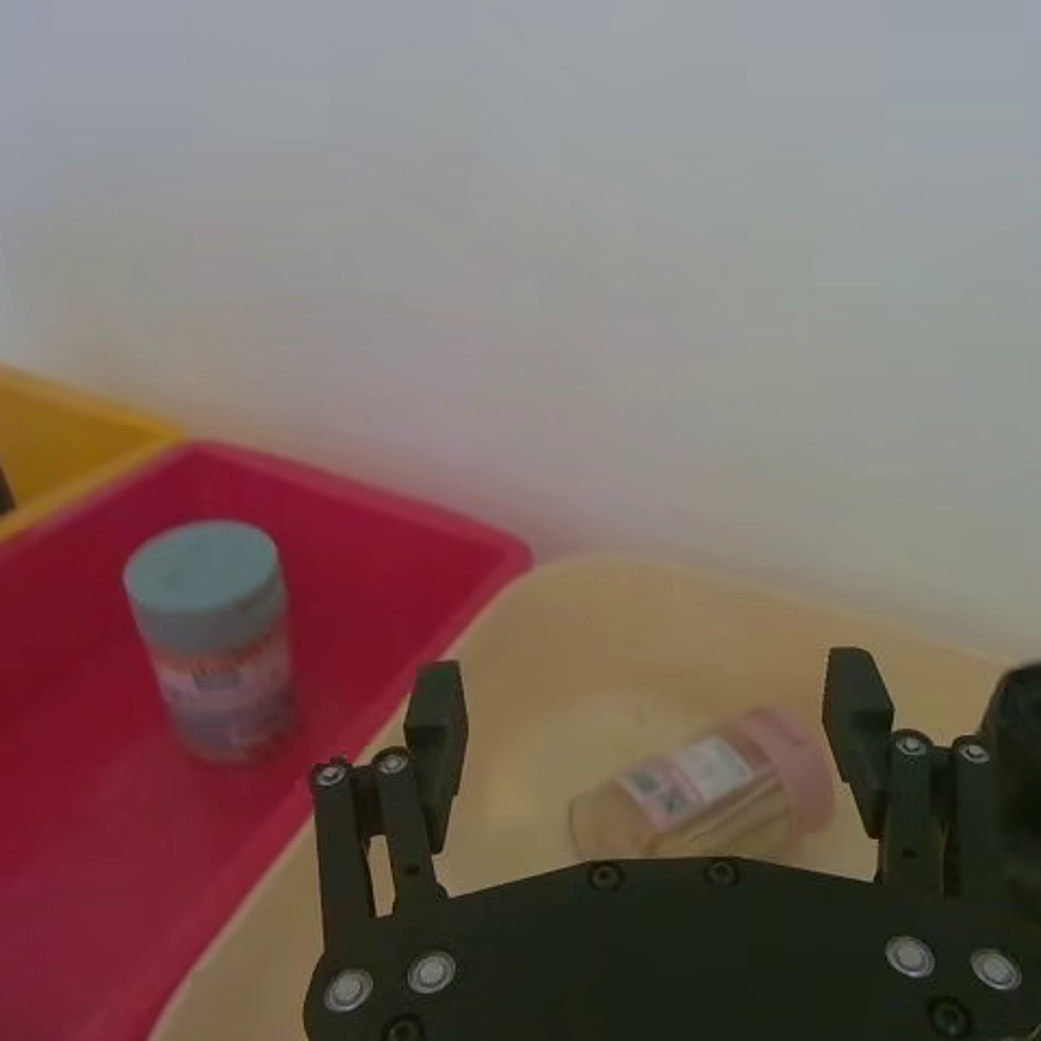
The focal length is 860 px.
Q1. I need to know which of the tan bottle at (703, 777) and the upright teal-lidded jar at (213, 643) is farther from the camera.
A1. upright teal-lidded jar

